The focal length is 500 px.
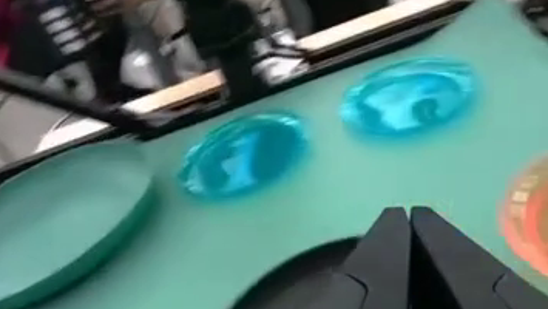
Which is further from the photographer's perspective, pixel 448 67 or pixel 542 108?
pixel 448 67

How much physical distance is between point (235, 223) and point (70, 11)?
68.69 inches

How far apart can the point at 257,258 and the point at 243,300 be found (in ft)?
0.22

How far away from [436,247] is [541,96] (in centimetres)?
45.1

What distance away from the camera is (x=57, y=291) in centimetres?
47.9

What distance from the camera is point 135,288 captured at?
455mm

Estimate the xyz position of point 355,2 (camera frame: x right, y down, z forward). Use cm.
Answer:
(39.5, -73.0, 237.8)

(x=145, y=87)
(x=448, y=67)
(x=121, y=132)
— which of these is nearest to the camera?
(x=448, y=67)

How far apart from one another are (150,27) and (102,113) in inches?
57.45

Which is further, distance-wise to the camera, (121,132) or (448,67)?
(121,132)

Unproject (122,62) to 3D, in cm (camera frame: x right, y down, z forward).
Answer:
(-61.5, -38.2, 220.8)

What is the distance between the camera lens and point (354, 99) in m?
0.56

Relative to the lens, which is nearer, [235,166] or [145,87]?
[235,166]

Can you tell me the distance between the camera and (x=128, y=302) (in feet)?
1.46

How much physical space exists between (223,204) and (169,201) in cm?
6.8

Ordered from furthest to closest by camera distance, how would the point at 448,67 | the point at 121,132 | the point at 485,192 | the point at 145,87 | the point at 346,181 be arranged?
the point at 145,87 > the point at 121,132 > the point at 448,67 > the point at 346,181 > the point at 485,192

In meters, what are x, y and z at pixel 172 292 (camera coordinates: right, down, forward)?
(-0.082, 0.114, 0.433)

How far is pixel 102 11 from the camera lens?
6.505 ft

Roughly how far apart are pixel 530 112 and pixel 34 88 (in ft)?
1.81

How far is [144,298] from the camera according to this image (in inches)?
17.32

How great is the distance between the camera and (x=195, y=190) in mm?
536

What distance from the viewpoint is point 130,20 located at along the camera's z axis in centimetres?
200.0

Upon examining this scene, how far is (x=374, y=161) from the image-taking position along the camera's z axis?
18.67 inches
